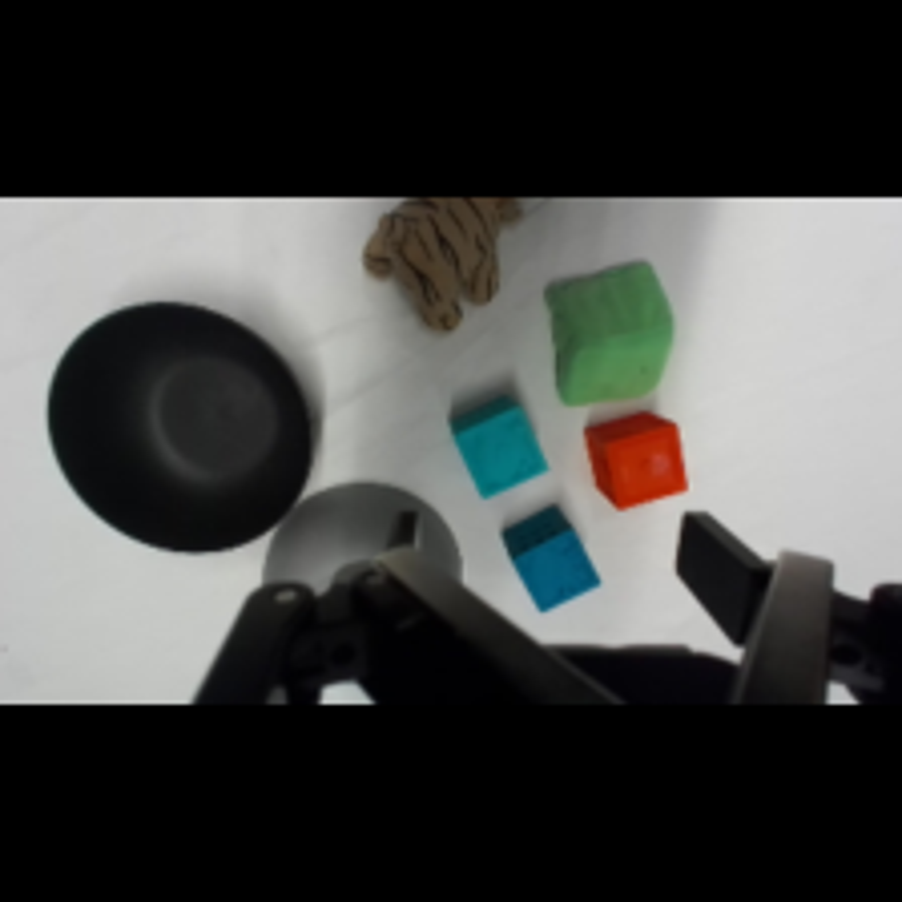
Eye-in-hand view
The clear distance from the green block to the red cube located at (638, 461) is 17mm.
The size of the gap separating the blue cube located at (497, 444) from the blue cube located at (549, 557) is 47mm.
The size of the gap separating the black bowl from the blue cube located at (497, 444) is 106mm.
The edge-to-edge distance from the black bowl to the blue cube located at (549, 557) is 168mm.
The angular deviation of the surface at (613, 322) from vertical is 55°.
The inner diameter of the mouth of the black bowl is 166mm.
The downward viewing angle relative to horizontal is 76°.
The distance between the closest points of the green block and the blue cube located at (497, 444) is 37mm.
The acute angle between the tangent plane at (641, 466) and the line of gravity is 87°.
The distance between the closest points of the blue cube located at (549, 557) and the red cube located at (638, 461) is 34mm.
